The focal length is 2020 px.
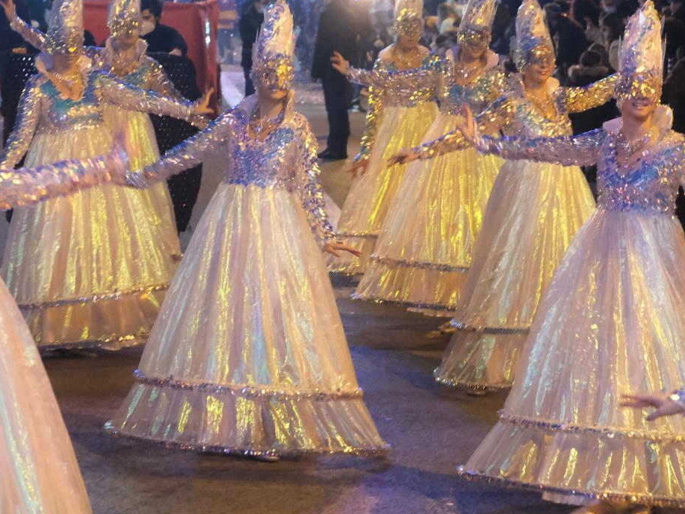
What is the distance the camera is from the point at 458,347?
11.9 m

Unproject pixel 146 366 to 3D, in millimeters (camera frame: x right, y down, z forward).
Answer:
(-961, 538, 9906)

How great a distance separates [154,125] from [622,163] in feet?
33.5

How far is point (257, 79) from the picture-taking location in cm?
989

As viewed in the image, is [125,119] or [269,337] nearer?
[269,337]

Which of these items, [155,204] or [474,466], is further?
[155,204]

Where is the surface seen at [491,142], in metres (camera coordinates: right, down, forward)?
(0.69, -0.54, 9.54)

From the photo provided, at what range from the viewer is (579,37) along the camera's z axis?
23.0 m

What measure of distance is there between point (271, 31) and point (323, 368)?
166 centimetres

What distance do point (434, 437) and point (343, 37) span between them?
16.0m

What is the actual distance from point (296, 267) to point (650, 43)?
1.99 metres

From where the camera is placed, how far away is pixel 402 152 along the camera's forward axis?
33.6ft

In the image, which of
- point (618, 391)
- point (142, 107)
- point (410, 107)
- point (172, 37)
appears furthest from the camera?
point (172, 37)

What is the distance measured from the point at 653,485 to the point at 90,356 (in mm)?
4902

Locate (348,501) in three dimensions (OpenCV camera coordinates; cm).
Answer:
(3, 110, 909)

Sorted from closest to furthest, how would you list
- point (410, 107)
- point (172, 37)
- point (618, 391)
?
point (618, 391)
point (410, 107)
point (172, 37)

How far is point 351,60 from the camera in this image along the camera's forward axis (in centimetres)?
2709

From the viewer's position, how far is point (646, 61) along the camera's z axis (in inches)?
356

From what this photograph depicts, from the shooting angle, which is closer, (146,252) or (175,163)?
(175,163)

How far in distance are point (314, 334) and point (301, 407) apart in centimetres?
36

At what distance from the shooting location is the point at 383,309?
14851 mm

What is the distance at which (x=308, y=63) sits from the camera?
145 ft

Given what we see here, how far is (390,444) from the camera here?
10313 millimetres
